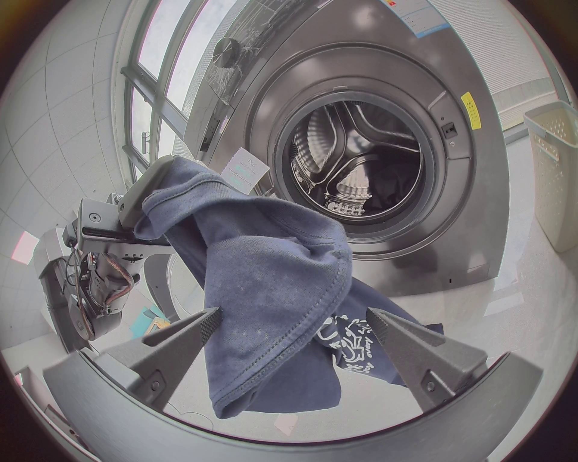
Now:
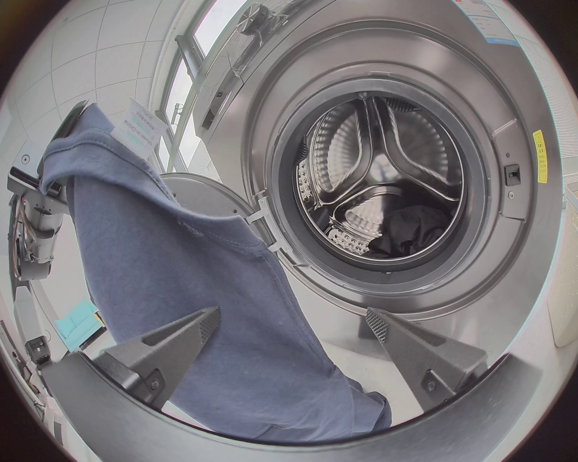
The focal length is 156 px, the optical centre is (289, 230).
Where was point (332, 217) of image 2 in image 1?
[327, 193]
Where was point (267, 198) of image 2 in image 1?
[276, 193]
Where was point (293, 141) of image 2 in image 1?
[287, 145]
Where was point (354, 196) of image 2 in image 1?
[340, 170]
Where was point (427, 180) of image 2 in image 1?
[396, 141]
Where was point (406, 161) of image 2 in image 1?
[375, 131]
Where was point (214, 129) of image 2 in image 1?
[213, 150]
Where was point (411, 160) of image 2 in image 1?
[379, 129]
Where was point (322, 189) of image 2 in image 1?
[311, 172]
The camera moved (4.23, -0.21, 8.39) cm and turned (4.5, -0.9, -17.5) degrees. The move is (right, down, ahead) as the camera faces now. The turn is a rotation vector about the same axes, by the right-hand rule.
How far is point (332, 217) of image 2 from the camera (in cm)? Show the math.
In image 1: (327, 193)
Lens distortion: small
With the camera's turn undone = (327, 193) rotated by (-4.5, 0.9, 17.5) degrees = (337, 219)
Parallax in x = 337 − 332 = 5 px, too small to triangulate
Depth ≈ 57.4 cm
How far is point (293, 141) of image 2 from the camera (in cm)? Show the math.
In image 1: (287, 145)
Lens distortion: too large to triangulate
Depth ≈ 22.0 cm
